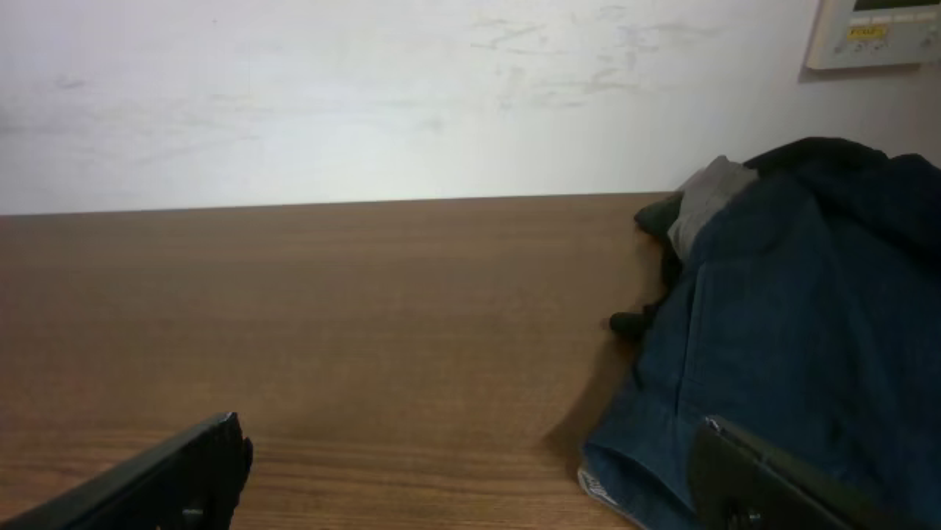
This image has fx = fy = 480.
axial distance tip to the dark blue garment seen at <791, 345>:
17 centimeters
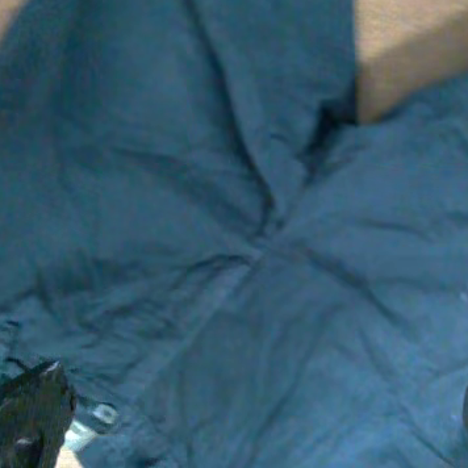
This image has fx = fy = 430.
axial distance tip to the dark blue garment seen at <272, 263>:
22 centimeters
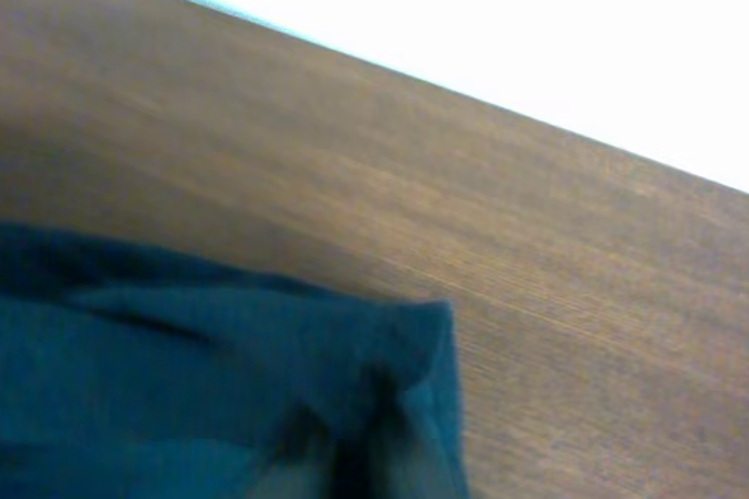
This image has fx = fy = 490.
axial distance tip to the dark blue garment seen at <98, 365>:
10 centimeters
